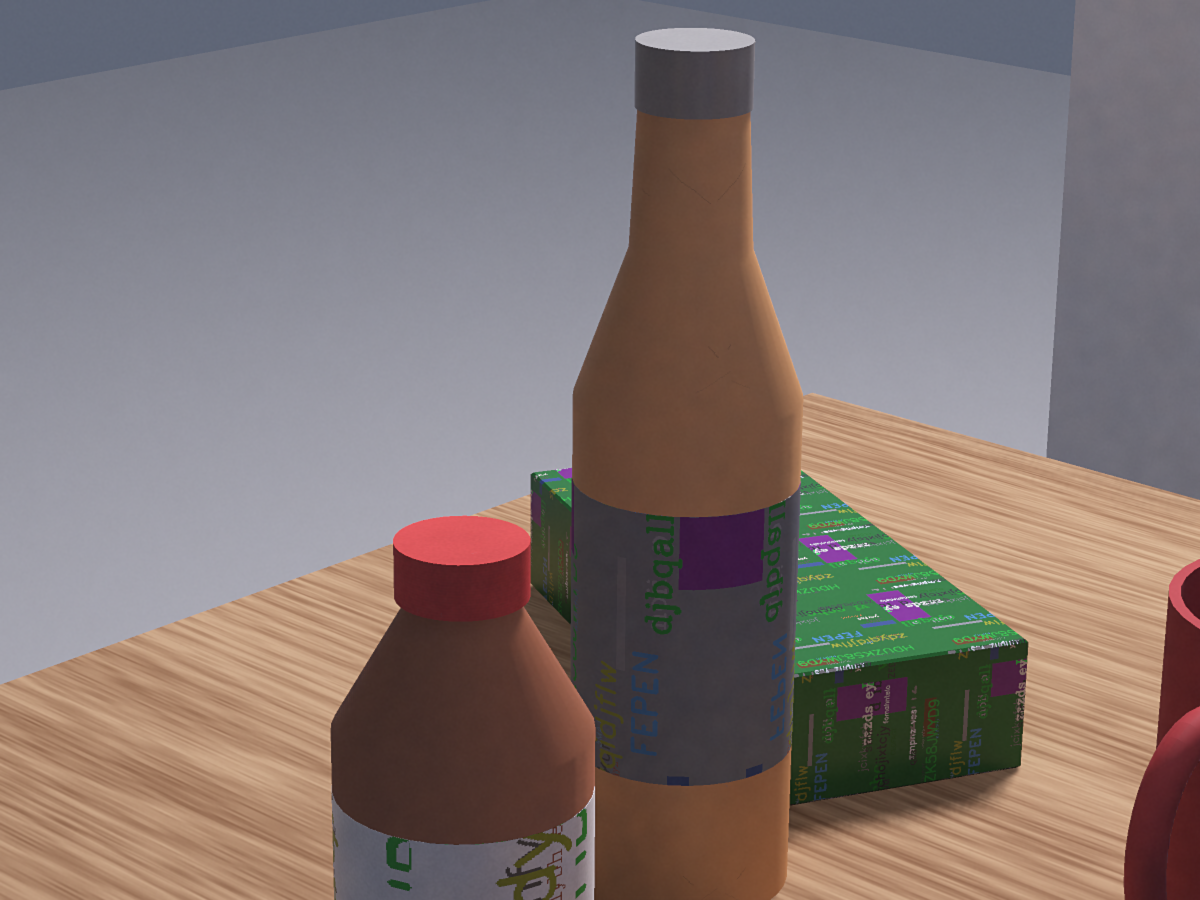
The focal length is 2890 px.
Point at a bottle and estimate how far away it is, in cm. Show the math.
Location: (688, 506)
Edges: (572, 463), (800, 465)
Apparent size = √((800 − 572)² + (465 − 463)²) = 228 px
True size ≈ 5.9 cm
Depth = focal length × true size / apparent size = 2890 × 5.9 / 228 = 74.8 cm
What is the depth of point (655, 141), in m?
0.717
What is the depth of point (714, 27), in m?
6.523
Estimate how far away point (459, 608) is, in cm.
61.8
